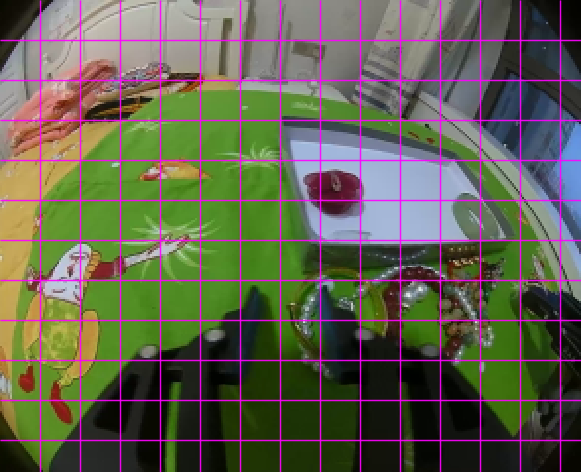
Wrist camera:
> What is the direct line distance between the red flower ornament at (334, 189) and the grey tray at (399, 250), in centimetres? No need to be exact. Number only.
7
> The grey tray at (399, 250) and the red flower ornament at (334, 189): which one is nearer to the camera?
grey tray
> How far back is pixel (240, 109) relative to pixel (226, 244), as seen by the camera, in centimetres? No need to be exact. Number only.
15
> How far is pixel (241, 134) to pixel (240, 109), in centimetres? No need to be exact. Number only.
9
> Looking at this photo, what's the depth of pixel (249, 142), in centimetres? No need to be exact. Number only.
23
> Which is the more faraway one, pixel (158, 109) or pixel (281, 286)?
pixel (158, 109)
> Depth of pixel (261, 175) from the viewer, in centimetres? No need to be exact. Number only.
20
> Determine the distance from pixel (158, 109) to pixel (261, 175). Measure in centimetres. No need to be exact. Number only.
26
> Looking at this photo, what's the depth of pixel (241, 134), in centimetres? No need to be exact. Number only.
24
